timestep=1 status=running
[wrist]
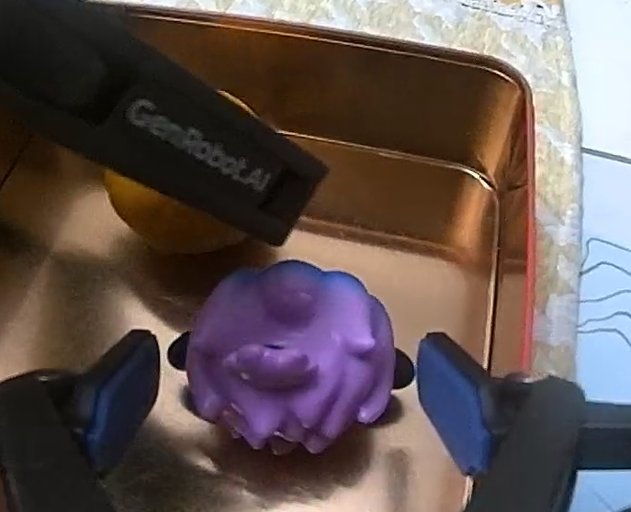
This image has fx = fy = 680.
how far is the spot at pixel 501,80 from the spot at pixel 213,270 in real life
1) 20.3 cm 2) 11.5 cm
2) 11.5 cm
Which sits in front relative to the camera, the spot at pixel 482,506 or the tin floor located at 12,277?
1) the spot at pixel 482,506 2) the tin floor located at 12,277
1) the spot at pixel 482,506
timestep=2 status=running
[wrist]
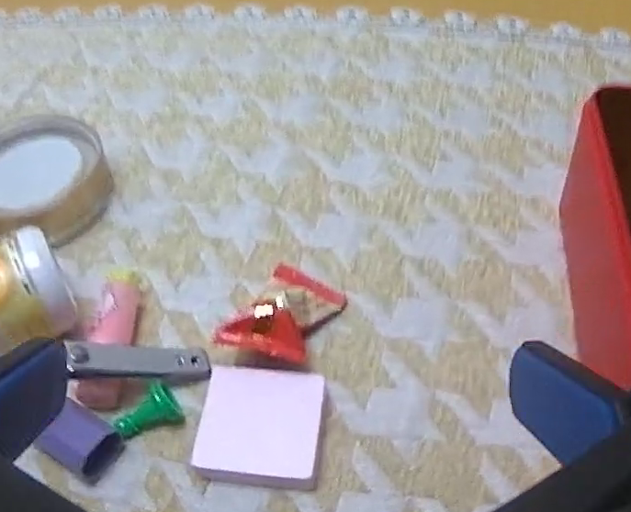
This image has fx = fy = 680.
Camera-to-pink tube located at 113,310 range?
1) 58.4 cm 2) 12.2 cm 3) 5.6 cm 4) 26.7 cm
4) 26.7 cm
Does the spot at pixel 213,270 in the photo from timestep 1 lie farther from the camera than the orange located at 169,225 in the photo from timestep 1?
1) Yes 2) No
1) Yes
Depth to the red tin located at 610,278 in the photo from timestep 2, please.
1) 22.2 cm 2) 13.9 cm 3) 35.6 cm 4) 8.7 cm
1) 22.2 cm
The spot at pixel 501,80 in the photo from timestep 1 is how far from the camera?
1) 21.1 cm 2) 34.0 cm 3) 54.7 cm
1) 21.1 cm
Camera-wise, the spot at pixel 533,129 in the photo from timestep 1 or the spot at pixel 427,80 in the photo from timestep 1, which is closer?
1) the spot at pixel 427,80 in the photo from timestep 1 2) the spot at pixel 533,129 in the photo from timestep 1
2) the spot at pixel 533,129 in the photo from timestep 1
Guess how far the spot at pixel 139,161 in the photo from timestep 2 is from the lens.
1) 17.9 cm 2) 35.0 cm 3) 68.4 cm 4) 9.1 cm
2) 35.0 cm
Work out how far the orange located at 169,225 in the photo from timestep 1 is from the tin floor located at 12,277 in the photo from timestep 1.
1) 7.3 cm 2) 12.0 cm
1) 7.3 cm
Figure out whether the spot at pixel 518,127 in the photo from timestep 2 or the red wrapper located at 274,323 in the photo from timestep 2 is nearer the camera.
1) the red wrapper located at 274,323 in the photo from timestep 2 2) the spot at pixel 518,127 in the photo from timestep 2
1) the red wrapper located at 274,323 in the photo from timestep 2
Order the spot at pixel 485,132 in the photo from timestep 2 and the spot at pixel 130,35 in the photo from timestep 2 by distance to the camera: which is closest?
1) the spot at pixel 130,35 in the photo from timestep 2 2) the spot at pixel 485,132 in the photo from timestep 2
2) the spot at pixel 485,132 in the photo from timestep 2
